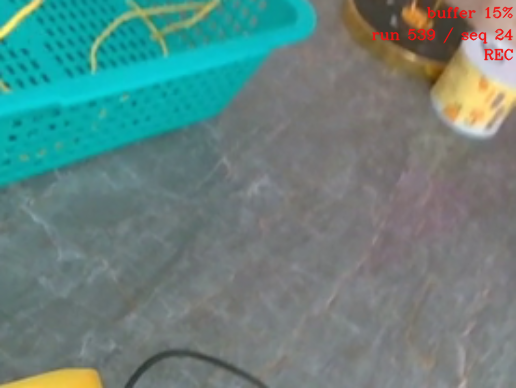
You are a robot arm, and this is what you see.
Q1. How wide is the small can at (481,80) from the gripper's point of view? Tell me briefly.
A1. 7.2 centimeters, roughly.

